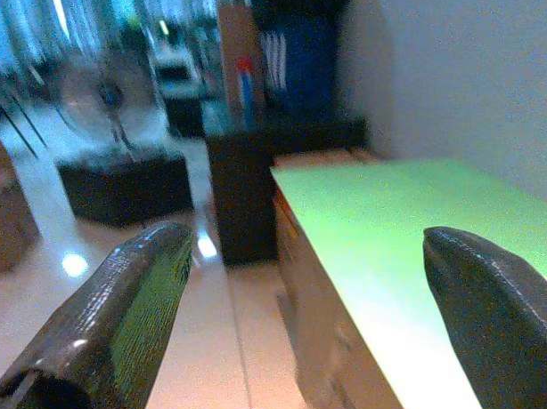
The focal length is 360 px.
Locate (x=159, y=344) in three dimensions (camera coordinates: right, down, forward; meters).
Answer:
(-0.026, 0.032, 0.082)

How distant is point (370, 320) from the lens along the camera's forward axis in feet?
1.267

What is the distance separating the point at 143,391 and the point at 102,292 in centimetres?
2.6

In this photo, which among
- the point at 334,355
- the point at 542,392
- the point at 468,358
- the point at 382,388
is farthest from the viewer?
the point at 334,355

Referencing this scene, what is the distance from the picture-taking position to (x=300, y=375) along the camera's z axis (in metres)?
0.876

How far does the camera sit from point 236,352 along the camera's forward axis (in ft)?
3.093

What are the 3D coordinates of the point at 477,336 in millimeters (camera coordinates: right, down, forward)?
(44, 28, 76)

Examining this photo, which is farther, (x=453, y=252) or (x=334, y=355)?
(x=334, y=355)

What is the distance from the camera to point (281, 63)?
1.200 metres

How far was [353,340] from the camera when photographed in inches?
15.69

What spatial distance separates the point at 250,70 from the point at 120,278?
52.46 inches

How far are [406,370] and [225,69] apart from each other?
1.190m

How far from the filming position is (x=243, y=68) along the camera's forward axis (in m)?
1.297

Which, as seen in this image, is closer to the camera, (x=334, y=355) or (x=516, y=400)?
(x=516, y=400)

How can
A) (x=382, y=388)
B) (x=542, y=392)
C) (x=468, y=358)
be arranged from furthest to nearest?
1. (x=382, y=388)
2. (x=468, y=358)
3. (x=542, y=392)

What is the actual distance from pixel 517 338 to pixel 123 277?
7.4 cm

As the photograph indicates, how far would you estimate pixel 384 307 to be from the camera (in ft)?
1.328

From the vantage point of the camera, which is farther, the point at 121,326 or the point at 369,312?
the point at 369,312

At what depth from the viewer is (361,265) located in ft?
1.553

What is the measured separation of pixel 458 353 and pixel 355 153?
1069 millimetres

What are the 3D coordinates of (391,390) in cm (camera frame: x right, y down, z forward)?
(10.5, 16.7, 31.5)

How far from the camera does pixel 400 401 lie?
0.300 m
